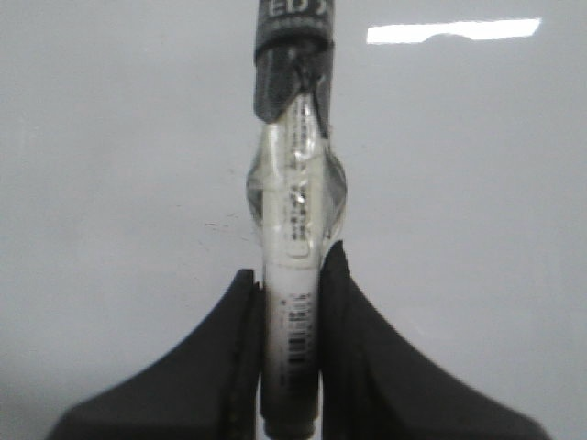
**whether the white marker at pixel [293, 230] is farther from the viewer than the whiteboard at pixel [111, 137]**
nope

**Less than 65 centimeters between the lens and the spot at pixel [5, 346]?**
yep

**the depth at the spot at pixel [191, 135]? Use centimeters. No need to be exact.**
I'd estimate 27 centimeters.

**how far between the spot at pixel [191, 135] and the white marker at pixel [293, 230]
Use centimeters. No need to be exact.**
It's about 19 centimeters.

